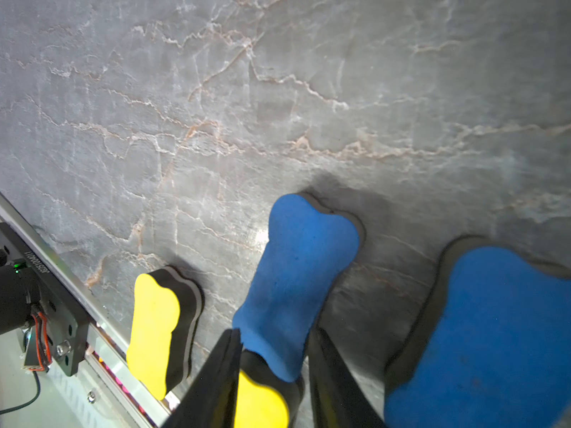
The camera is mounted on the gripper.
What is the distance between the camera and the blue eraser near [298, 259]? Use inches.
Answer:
3.6 inches
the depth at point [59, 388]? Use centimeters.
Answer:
25.0 centimeters
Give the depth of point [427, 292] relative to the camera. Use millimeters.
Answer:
97 millimeters
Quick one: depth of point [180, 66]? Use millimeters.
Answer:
134 millimeters
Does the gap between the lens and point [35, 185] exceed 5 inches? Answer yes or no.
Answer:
yes
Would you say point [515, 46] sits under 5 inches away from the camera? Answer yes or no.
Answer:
yes
